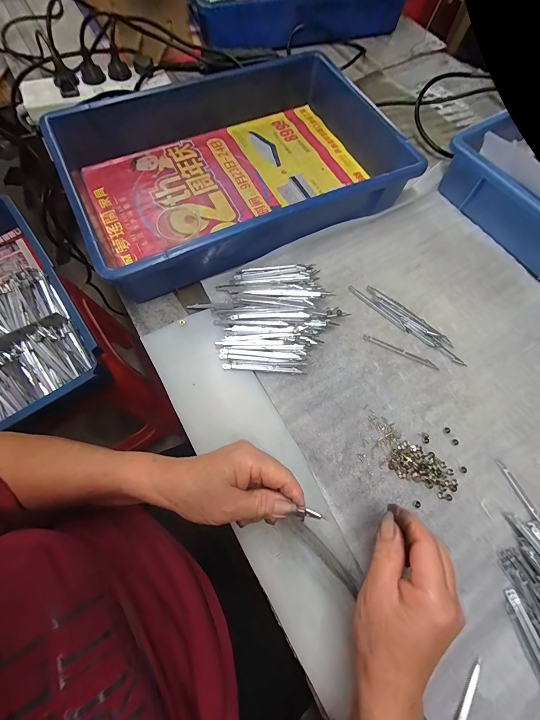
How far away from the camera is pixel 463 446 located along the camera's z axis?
1.079 feet

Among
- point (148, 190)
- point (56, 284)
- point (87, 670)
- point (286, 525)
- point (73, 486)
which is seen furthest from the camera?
point (56, 284)

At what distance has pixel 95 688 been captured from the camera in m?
0.180

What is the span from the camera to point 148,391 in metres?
0.635

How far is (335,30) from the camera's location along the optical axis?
0.581 metres

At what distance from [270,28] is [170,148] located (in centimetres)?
32.0

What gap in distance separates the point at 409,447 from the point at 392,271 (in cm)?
23.4

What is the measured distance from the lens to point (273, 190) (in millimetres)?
447

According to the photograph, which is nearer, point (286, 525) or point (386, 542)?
point (386, 542)

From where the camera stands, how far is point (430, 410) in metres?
0.342

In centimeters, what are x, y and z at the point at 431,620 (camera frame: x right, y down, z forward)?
(9.9, 16.0, 18.4)

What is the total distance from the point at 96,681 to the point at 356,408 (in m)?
0.292

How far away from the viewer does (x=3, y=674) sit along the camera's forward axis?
0.156 meters

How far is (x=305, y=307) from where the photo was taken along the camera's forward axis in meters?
0.349

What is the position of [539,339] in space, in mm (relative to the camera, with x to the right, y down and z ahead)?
(340, -26, 379)

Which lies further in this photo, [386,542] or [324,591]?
[324,591]

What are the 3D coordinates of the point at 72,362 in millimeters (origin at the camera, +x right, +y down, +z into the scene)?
(-293, 4, 446)

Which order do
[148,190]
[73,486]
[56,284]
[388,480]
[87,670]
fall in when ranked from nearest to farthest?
[87,670]
[73,486]
[388,480]
[148,190]
[56,284]

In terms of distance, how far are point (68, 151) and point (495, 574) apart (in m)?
0.752

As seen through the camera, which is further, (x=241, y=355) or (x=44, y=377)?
(x=44, y=377)

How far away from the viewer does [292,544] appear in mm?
280

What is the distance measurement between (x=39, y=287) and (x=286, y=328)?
417mm

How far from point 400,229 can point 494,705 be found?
50.8 cm
